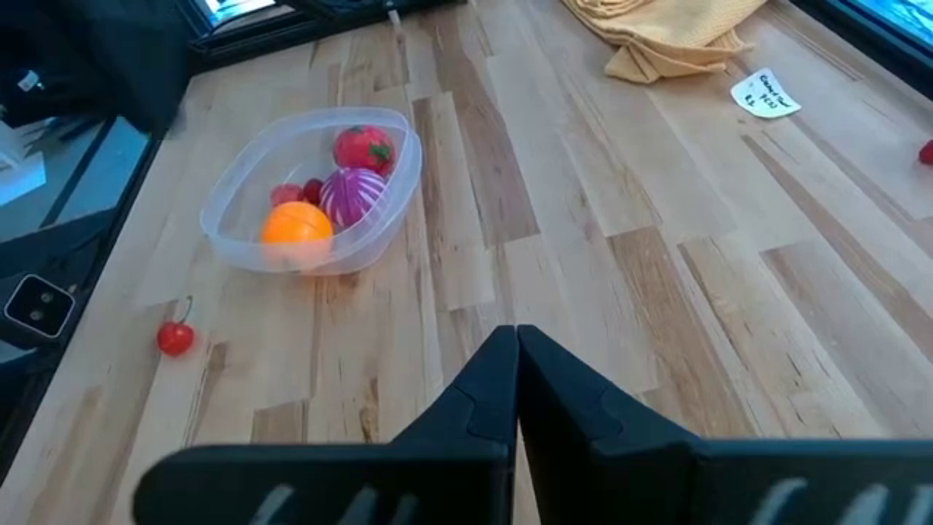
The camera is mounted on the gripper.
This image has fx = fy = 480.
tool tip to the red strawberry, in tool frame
Left 10.3 centimeters / up 0.7 centimeters / forward 30.5 centimeters
